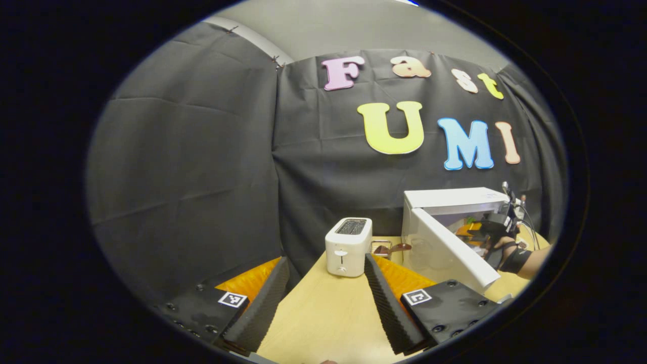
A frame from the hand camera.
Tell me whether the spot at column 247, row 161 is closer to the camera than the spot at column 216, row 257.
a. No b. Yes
a. No
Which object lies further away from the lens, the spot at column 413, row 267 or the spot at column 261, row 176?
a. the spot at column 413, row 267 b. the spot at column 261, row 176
b. the spot at column 261, row 176
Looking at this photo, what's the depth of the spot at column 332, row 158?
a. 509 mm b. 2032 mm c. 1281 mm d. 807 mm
d. 807 mm
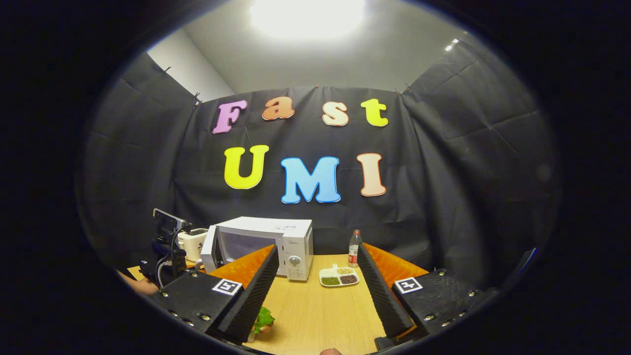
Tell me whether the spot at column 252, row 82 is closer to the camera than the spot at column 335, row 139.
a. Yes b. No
b. No
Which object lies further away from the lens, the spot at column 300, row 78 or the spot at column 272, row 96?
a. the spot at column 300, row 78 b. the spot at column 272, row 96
a. the spot at column 300, row 78
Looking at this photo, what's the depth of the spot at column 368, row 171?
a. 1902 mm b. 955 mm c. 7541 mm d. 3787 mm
b. 955 mm
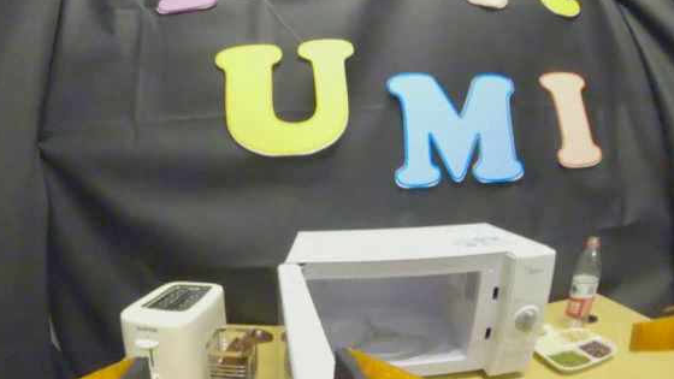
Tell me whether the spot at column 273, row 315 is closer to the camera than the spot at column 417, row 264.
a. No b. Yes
a. No
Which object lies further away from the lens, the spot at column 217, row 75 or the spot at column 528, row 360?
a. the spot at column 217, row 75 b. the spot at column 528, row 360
a. the spot at column 217, row 75
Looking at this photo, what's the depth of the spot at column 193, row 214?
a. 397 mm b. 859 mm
b. 859 mm
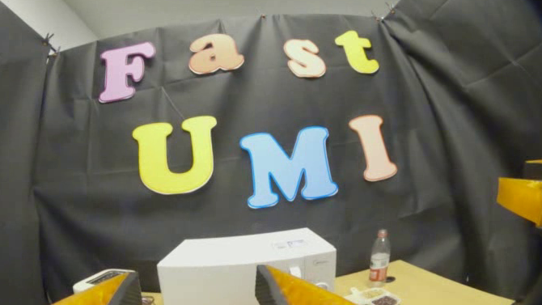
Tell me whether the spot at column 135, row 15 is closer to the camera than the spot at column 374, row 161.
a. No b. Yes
a. No
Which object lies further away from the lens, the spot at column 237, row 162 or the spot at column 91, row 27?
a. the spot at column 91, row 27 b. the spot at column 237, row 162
a. the spot at column 91, row 27
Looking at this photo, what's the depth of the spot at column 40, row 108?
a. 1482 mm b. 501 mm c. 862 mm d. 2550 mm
c. 862 mm
